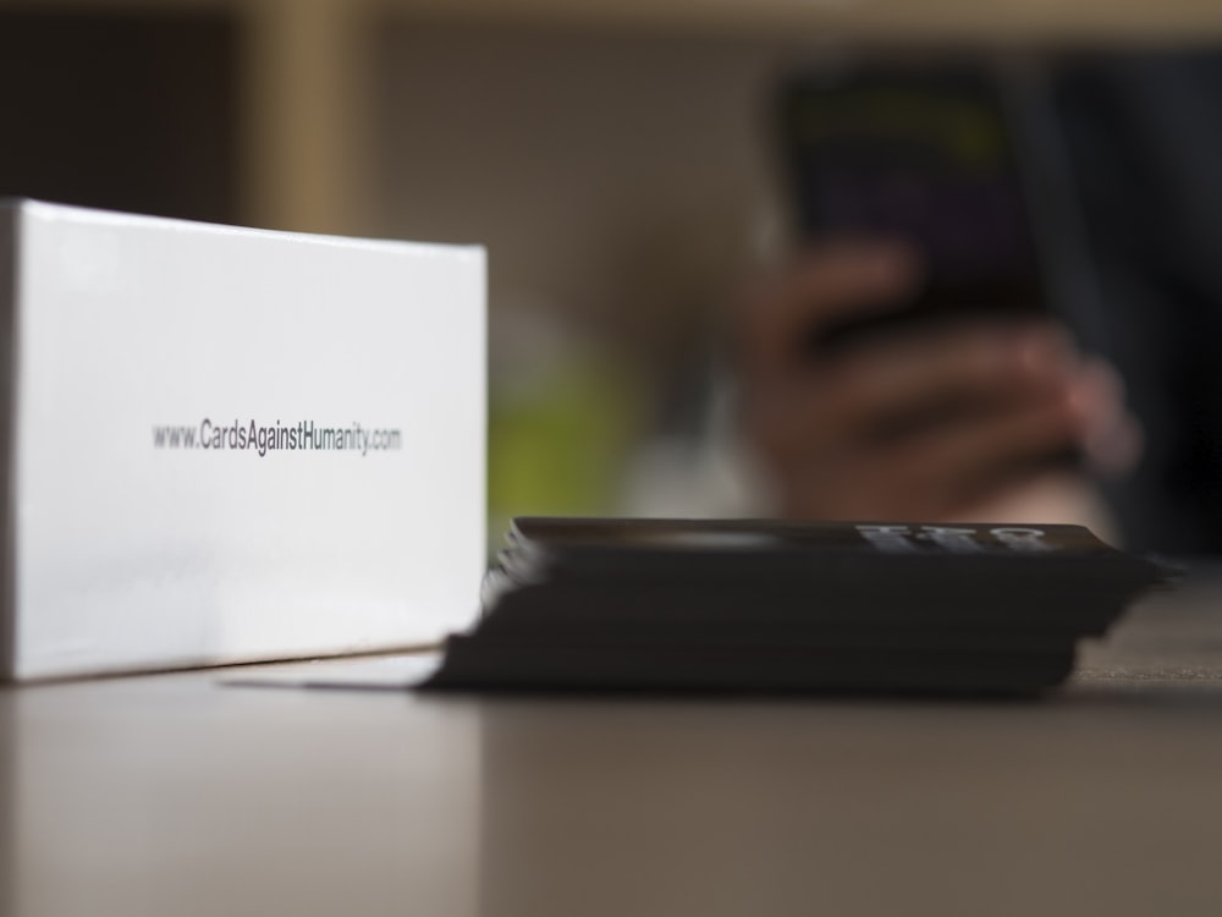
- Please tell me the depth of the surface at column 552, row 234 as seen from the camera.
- The distance between the lens and the surface at column 552, row 234 is 46.0 inches.
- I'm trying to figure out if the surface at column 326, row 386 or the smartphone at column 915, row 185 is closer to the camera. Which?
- For the surface at column 326, row 386 versus the smartphone at column 915, row 185, closer to the camera is the surface at column 326, row 386.
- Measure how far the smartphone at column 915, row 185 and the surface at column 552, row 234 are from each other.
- The actual distance between the smartphone at column 915, row 185 and the surface at column 552, row 234 is close to 13.7 inches.
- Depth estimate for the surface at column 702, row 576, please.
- From where the picture was taken, the surface at column 702, row 576 is about 18.4 inches away.
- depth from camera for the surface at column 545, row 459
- The distance between the lens and the surface at column 545, row 459 is 42.2 inches.
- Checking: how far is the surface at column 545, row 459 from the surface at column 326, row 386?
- From the surface at column 545, row 459 to the surface at column 326, row 386 it is 21.8 inches.
